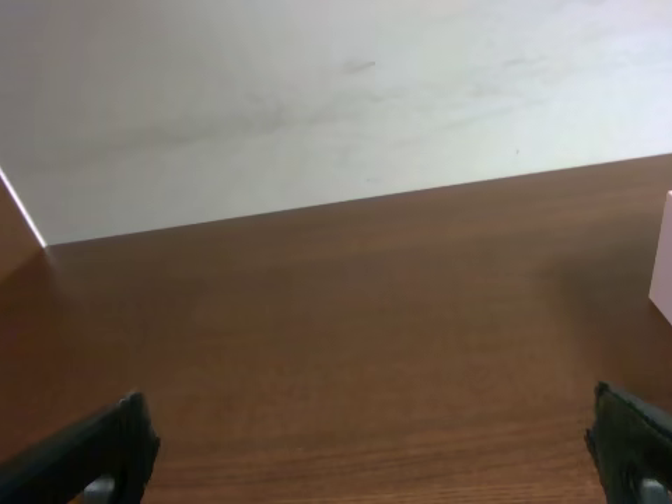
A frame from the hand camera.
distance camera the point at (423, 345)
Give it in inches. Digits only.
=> 14.0
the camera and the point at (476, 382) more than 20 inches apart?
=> No.
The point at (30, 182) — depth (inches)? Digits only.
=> 26.6
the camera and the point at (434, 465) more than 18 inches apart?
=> No.
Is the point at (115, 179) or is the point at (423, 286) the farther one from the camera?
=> point at (115, 179)
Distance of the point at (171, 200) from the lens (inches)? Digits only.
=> 26.3
